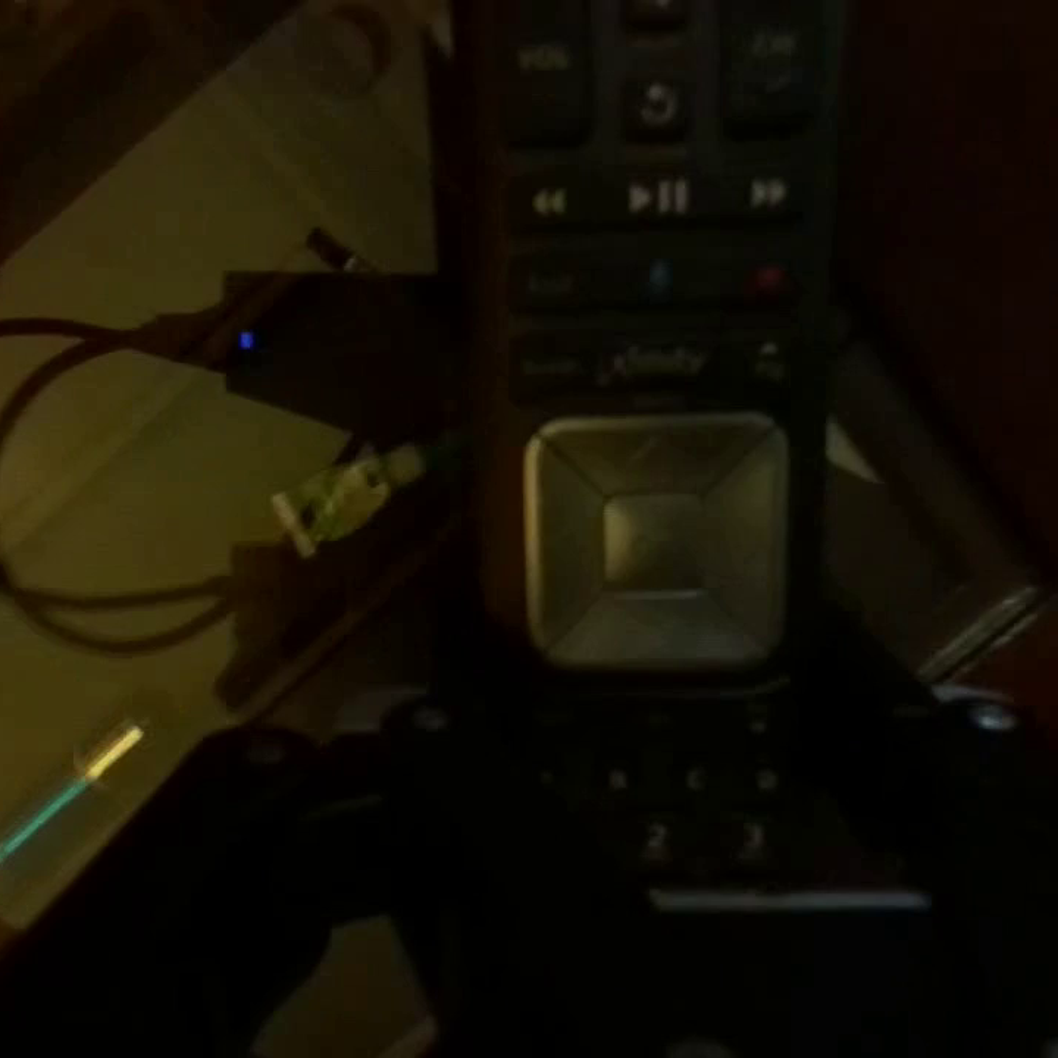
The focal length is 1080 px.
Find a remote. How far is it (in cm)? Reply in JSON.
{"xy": [650, 100], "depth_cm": 13.1}
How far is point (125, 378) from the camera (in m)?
0.247
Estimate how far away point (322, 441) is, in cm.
25.3
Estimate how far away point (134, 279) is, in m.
0.244
